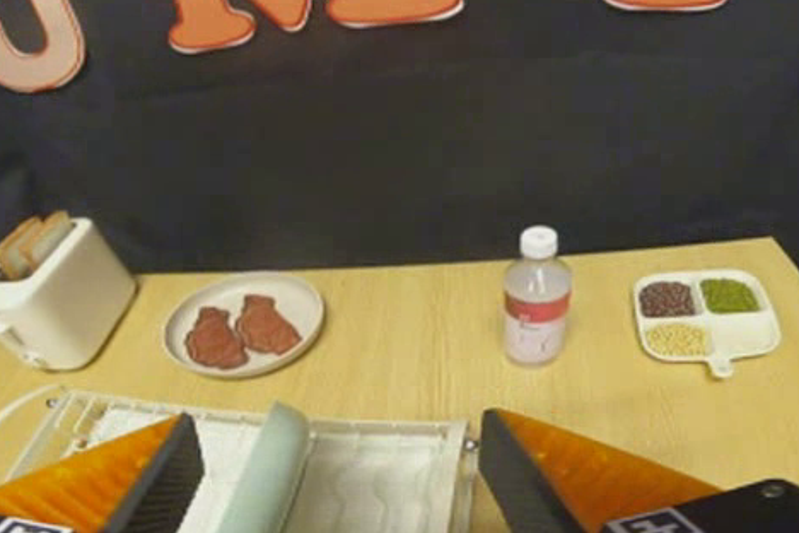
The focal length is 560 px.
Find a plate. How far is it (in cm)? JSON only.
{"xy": [294, 296], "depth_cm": 69.1}
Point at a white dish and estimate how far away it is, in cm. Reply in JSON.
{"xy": [741, 330], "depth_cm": 45.1}
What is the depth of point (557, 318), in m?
0.466
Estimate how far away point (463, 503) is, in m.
0.406
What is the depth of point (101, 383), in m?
0.628
